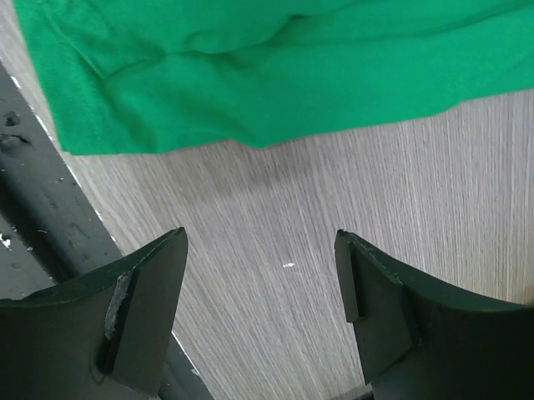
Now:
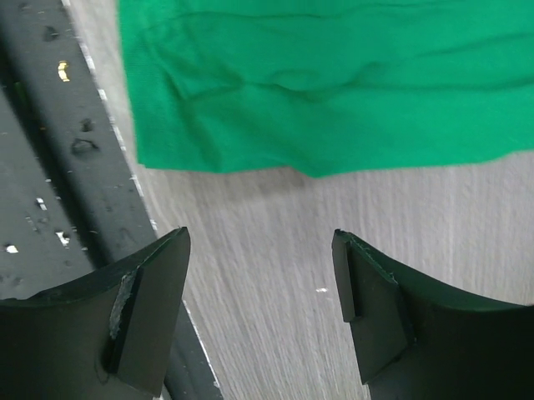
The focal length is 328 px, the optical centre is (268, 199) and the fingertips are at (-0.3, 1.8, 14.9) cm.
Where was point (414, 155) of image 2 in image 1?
[361, 113]
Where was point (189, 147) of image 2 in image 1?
[116, 128]
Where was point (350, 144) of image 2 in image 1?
[291, 108]
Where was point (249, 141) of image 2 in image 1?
[182, 116]
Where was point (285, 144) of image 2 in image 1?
[221, 115]
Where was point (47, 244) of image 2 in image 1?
out of view
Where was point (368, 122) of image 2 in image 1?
[305, 82]
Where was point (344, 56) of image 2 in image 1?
[261, 10]
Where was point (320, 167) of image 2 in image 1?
[264, 136]
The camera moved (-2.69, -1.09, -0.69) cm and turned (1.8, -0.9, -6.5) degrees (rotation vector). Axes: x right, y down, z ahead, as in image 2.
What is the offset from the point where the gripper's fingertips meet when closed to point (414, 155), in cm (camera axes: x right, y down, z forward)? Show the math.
Same point in image 1: (361, 113)
Lens distortion: small
Corrected for the turn = (361, 113) rotated by (-1.8, 0.9, 6.5) degrees = (374, 135)
Disparity in x = 374 - 414 = -40 px
Pixels from centre = 374 - 268 = 106 px
Depth = (focal length × move right - pixels from centre × move ahead) / disparity = (328 × (-2.69) - 106 × (-0.69)) / (-40) = (-882.32 - (-73.14)) / (-40) = -809.18 / (-40) = 20.2 cm
Right of the camera = (x - centre x) × depth / focal length = (414 - 268) × 20.2 / 328 = 9.0 cm
Down from the camera = (y - centre y) × depth / focal length = (155 - 199) × 20.2 / 328 = -2.7 cm
Offset = (right, down, depth) - fingertips = (9.0, -2.7, 20.2) - (-0.3, 1.8, 14.9) = (9.3, -4.5, 5.3) cm
Between the fingers? no
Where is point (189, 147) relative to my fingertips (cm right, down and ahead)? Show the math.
Same point in image 1: (116, 128)
Lens distortion: small
Corrected for the turn = (116, 128) rotated by (-1.8, 0.9, 6.5) degrees = (132, 123)
Disparity in x = 132 - 189 = -57 px
Pixels from centre = 132 - 268 = -136 px
Depth = (focal length × move right - pixels from centre × move ahead) / disparity = (328 × (-2.69) - (-136) × (-0.69)) / (-57) = (-882.32 - 93.84) / (-57) = -976.16 / (-57) = 17.1 cm
Right of the camera = (x - centre x) × depth / focal length = (189 - 268) × 17.1 / 328 = -4.1 cm
Down from the camera = (y - centre y) × depth / focal length = (147 - 199) × 17.1 / 328 = -2.7 cm
Offset = (right, down, depth) - fingertips = (-4.1, -2.7, 17.1) - (-0.3, 1.8, 14.9) = (-3.8, -4.5, 2.2) cm
Between the fingers? no
